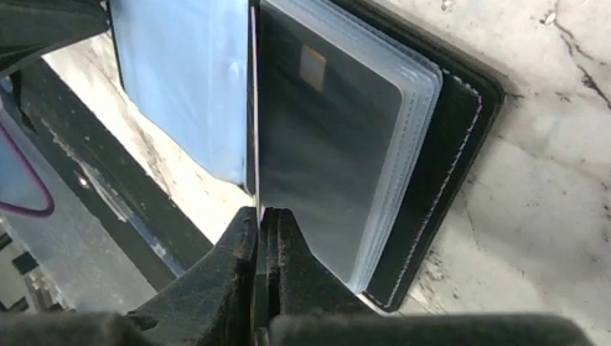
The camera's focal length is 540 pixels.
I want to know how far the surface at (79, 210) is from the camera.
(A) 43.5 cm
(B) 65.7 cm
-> (A)
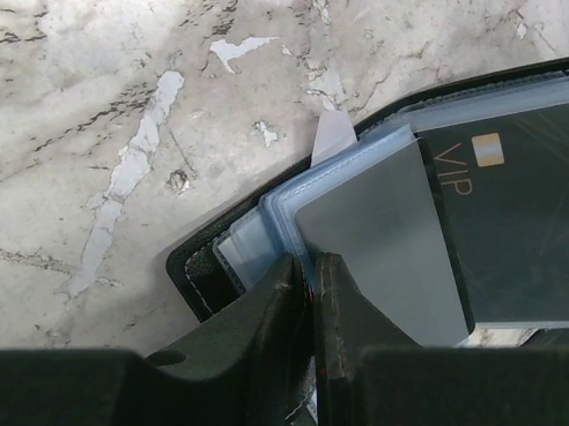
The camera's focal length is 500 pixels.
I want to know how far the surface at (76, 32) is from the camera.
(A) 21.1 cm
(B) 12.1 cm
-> (B)
